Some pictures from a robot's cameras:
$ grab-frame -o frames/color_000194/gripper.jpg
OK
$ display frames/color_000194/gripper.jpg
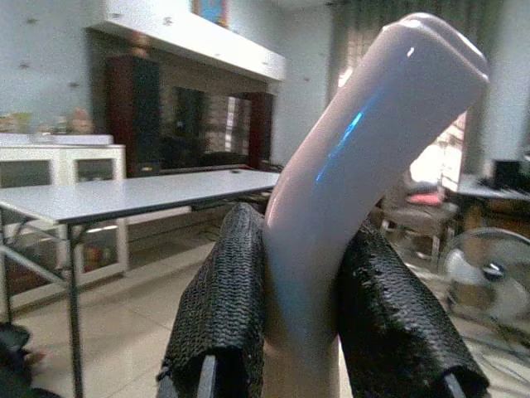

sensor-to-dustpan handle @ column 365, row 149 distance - 7 cm.
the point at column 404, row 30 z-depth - 7 cm.
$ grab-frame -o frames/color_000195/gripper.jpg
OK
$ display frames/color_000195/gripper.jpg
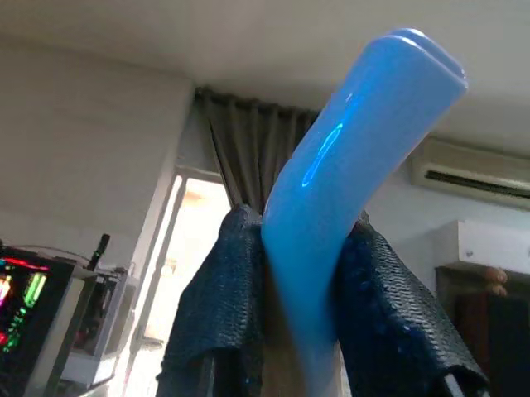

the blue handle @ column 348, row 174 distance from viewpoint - 7 cm.
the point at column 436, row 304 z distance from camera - 6 cm.
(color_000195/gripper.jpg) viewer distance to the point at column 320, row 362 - 8 cm.
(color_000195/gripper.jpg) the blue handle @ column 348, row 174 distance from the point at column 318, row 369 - 5 cm.
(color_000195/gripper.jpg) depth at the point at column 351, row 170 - 7 cm.
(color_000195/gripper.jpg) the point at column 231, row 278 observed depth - 6 cm.
